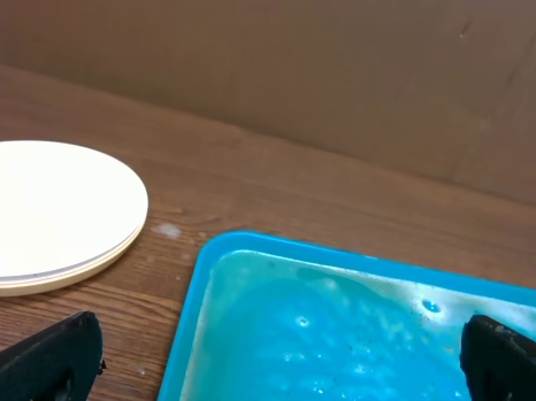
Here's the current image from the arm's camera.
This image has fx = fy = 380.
Checking alignment with the white plate at [29, 206]: does the arm go left or right?
(A) right
(B) left
=> (B)
how much further does the gripper need to advance to be level with the white plate at [29, 206]
(A) 104 centimetres
(B) 10 centimetres
(C) 22 centimetres
(D) 48 centimetres
=> (C)
